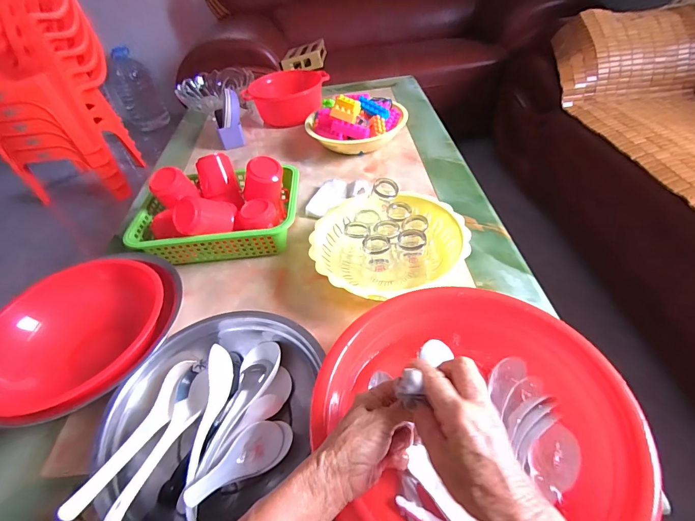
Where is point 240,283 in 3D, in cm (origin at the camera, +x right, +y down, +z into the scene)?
(-19.0, 4.0, 65.5)

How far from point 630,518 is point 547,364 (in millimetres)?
155

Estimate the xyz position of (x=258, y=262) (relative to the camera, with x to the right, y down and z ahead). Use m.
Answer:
(-0.166, 0.004, 0.688)

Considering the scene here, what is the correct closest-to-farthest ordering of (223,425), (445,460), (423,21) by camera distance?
(445,460)
(223,425)
(423,21)

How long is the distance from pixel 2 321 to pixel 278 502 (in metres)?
0.52

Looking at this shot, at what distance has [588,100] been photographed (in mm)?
1113

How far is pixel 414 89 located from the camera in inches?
46.56

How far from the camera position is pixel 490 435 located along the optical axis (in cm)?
26.9

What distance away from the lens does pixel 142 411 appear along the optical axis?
0.46 metres

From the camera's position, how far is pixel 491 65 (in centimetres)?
155.3

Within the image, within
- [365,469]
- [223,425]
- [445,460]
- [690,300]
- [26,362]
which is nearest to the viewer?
[445,460]

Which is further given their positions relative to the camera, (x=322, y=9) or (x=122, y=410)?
(x=322, y=9)

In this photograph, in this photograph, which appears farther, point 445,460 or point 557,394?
point 557,394

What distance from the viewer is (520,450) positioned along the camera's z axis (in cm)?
38.4

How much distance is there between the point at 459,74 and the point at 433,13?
0.62 m

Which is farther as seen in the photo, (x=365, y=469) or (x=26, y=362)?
(x=26, y=362)

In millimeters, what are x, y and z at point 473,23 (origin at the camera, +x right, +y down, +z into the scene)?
(645, -1208, 1881)

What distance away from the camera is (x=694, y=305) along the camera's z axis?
783 millimetres

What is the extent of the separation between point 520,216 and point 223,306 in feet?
4.47

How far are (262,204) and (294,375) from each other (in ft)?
1.05

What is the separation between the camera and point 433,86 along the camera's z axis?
1605 mm

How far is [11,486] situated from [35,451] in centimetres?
3.9

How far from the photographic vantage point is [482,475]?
25.2 cm
